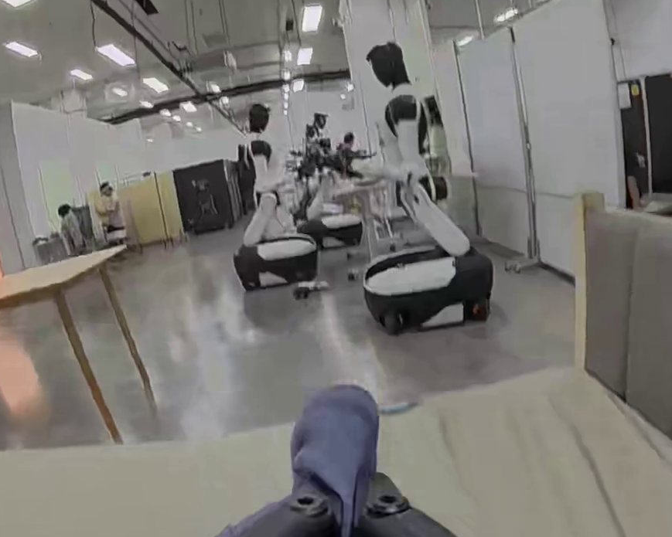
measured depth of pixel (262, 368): 2289 mm
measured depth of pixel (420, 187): 2274 mm
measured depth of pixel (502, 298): 2569 mm
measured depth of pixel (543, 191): 2769 mm
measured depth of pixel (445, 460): 666 mm
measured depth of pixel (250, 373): 2251 mm
